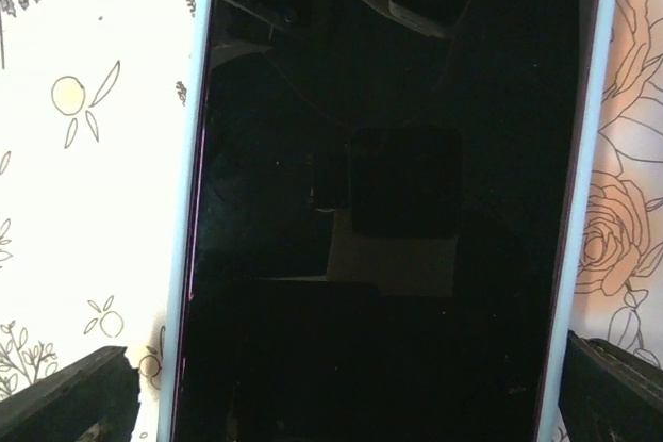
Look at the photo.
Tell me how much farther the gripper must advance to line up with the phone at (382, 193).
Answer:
about 14 millimetres
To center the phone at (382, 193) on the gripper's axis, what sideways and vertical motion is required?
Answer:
5 millimetres right, 34 millimetres up
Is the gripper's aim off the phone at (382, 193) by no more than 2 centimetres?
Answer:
no
